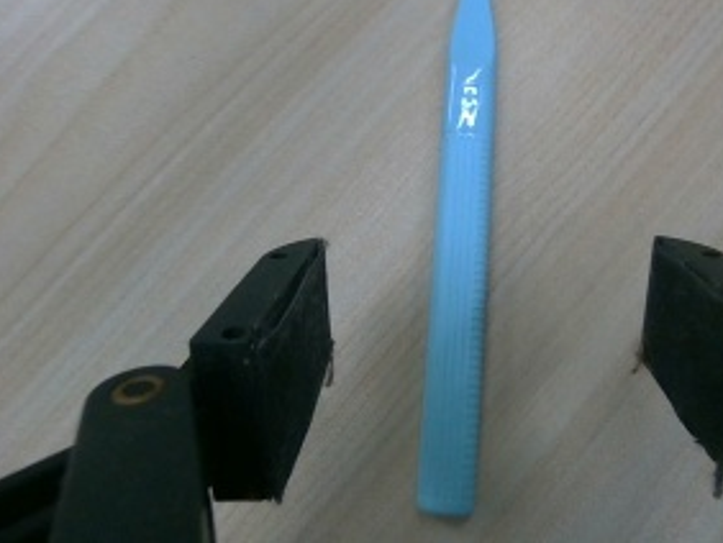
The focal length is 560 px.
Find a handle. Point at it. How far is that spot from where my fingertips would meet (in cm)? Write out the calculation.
Where the fingertips would meet: at (491, 272), depth ≈ 11.4 cm
Handle: at (460, 275), depth ≈ 13.2 cm
Forward = object depth - fingertip depth = 13.2 - 11.4 = 1.8 cm
Right of the fingertips ≈ -0.6 cm
Down from the fingertips ≈ 0.2 cm
Total distance = √(forward² + right² + down²) = √(1.8² + (-0.6)² + 0.2²) = 1.9 cm
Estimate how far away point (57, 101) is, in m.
0.148
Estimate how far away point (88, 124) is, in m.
0.146
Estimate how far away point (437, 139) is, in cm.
14.2
